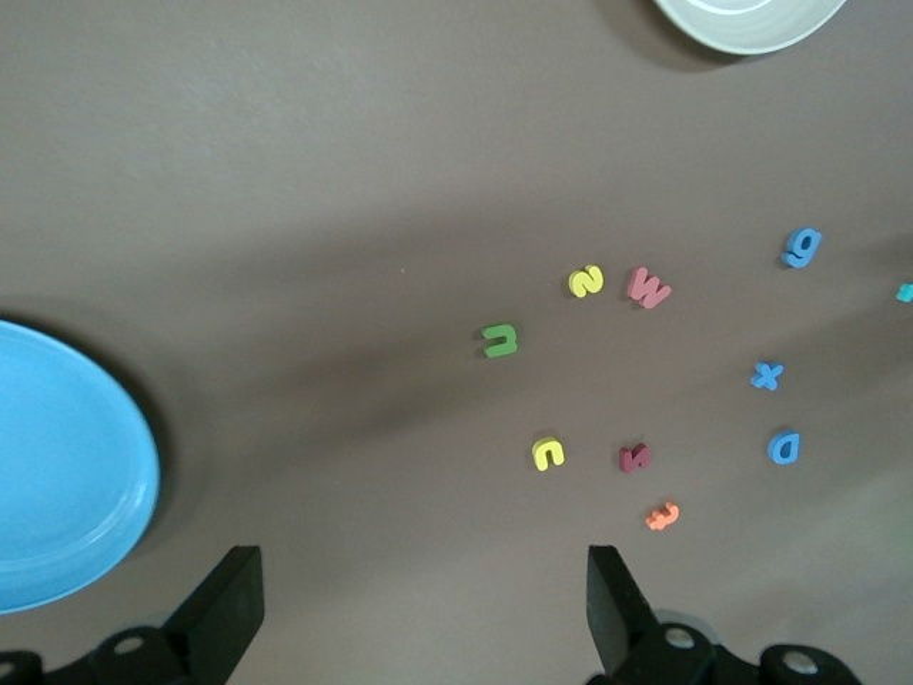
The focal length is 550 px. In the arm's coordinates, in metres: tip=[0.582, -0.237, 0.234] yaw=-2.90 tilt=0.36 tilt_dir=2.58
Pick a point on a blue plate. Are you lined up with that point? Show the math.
Blue plate: at (77, 445)
Going straight down, the gripper lands at: (357, 328)
Gap right in the image ~ -0.182 m
Gap up in the image ~ -0.056 m
Image right, in the arm's axes = (cos(yaw), sin(yaw)) = (cos(-2.90), sin(-2.90)) = (-0.971, -0.239)
Image up, in the arm's axes = (-sin(yaw), cos(yaw)) = (0.239, -0.971)
Move = gap right * image right + gap up * image up = -0.182 * (-0.971, -0.239) + (-0.056) * (0.239, -0.971) = (0.163, 0.098) m
Target = tip + move = (0.582, -0.237) + (0.163, 0.098) = (0.745, -0.139) m
Distance to move = sqrt(0.163**2 + 0.098**2) = 0.190 m
Lined up (within 0.02 m)? 0.190 >= 0.02, so no
